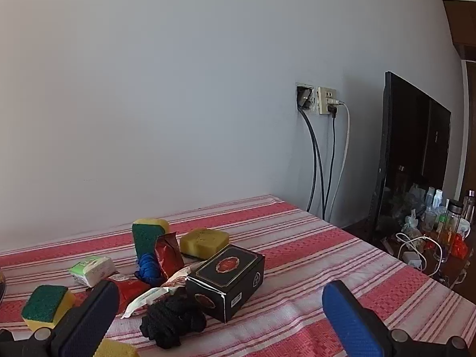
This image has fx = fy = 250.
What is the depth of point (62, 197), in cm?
44.6
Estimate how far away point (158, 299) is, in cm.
26.2
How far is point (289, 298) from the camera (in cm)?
30.1
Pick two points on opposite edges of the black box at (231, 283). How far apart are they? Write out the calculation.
Actual size ≈ 7.1 cm
Edges: (207, 260), (249, 299)
Size in pixels = √((249 - 207)² + (299 - 260)²) = 57 px
